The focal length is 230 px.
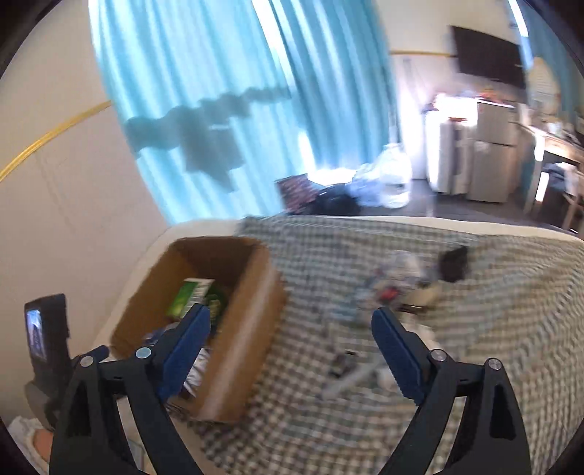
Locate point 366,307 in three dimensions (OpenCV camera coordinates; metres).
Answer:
(0.113, 0.095, 0.322)

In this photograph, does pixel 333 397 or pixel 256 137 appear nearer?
pixel 333 397

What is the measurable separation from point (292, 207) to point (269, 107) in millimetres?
818

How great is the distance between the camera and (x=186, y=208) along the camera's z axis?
0.961 metres

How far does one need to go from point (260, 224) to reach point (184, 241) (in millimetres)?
221

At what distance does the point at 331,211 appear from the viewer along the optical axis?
1613 mm

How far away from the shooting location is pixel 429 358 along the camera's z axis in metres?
0.070

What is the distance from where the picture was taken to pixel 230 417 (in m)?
0.234

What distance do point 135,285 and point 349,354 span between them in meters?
0.655

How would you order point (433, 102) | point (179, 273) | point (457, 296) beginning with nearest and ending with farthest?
point (457, 296) < point (179, 273) < point (433, 102)

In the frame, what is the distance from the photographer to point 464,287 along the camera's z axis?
308 millimetres

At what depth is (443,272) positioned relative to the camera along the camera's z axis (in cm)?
33.9

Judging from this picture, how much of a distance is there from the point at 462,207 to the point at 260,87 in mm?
1771

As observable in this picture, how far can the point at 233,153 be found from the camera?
3.760 feet

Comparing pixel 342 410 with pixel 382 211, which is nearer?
pixel 342 410

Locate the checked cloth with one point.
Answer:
(492,328)

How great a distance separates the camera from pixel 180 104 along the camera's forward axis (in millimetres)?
784

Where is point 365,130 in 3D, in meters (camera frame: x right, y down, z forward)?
(0.663, -1.034, 1.781)
